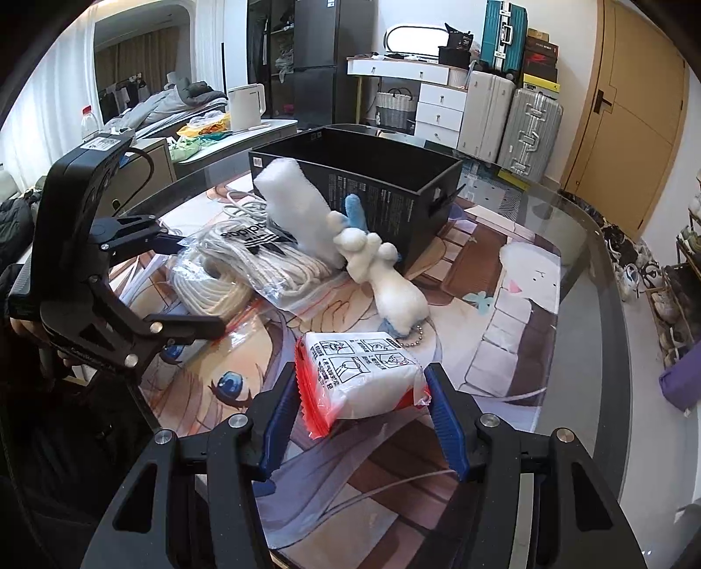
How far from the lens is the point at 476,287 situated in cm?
20.8

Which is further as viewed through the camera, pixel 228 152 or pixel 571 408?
pixel 228 152

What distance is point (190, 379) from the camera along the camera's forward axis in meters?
0.137

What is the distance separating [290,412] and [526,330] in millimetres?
178

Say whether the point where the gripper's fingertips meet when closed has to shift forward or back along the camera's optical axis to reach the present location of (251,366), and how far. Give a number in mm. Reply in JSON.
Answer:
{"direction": "forward", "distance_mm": 20}

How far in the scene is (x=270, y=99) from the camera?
6.852 feet

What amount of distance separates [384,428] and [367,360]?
0.177 feet

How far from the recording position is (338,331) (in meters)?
0.171

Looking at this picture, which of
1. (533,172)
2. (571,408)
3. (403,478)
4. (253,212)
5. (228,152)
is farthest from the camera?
(533,172)

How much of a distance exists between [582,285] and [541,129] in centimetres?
162.4

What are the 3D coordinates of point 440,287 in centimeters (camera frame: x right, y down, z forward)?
(5.9, -1.3, 20.4)

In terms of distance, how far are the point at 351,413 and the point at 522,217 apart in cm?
37.9

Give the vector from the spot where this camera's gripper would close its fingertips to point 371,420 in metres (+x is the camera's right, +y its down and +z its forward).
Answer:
(0.003, 0.026, 0.005)

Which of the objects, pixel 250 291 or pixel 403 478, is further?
pixel 250 291

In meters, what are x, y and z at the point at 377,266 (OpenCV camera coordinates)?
(0.008, -0.024, 0.169)

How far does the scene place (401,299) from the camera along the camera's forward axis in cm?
16.3

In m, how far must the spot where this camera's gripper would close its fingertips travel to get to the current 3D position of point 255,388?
0.066

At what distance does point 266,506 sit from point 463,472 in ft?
0.323

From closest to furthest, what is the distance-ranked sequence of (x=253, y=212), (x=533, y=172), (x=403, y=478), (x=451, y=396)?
(x=451, y=396)
(x=403, y=478)
(x=253, y=212)
(x=533, y=172)

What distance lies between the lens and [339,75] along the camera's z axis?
1596mm

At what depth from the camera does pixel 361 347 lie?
0.363 feet

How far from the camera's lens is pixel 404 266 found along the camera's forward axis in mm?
200

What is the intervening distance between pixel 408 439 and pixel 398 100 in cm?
217.4

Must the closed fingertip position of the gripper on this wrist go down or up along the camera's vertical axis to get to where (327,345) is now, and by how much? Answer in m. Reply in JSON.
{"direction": "up", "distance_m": 0.019}

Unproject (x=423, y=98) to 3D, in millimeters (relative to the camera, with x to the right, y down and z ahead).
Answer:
(416, -1447, 1458)

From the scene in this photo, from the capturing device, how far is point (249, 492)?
5.0 cm

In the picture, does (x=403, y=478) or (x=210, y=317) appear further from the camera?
(x=210, y=317)
